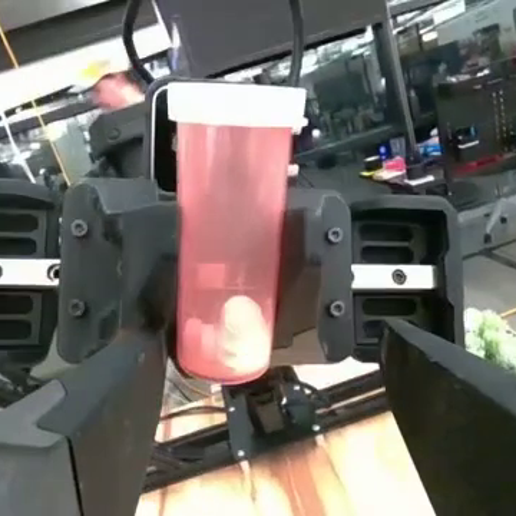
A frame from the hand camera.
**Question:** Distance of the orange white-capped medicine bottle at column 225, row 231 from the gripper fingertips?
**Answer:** 2.9cm

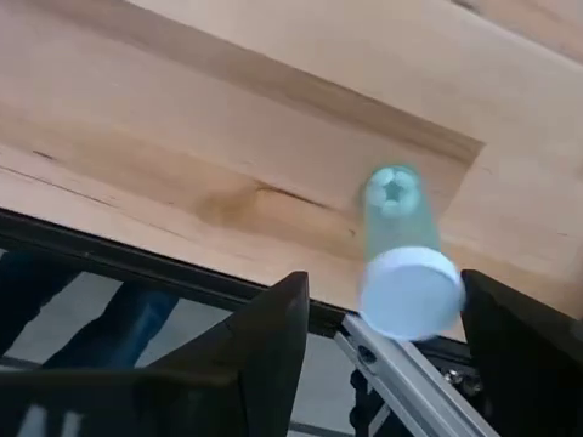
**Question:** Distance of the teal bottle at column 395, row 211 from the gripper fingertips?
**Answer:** 2.8cm

